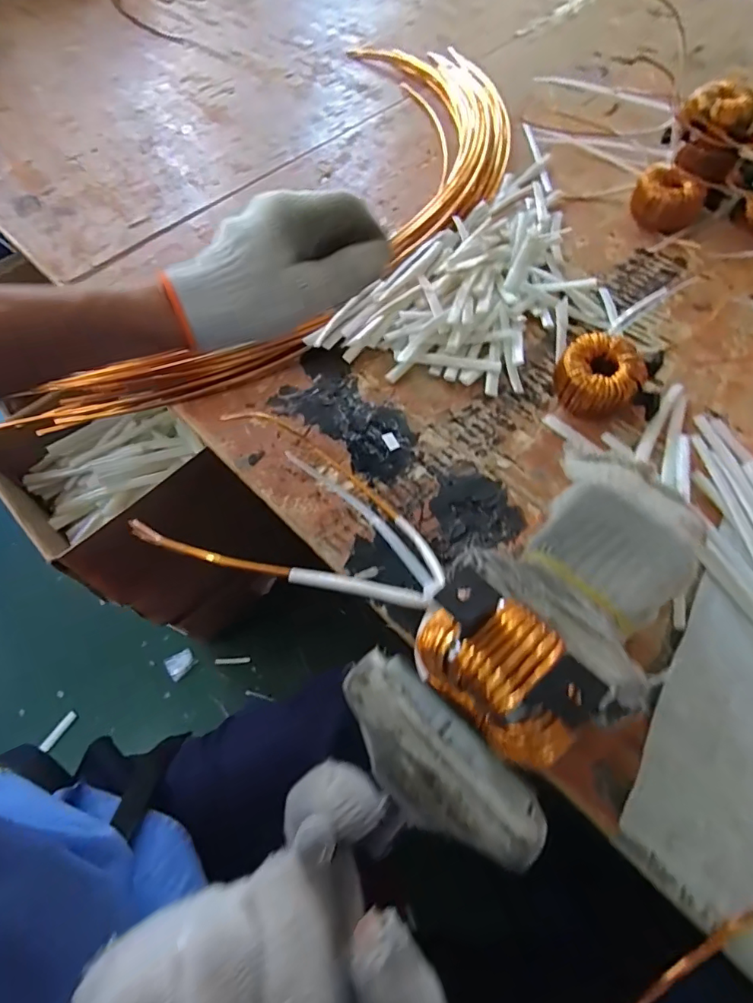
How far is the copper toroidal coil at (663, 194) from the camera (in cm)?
56.3
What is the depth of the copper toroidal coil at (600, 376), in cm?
44.2
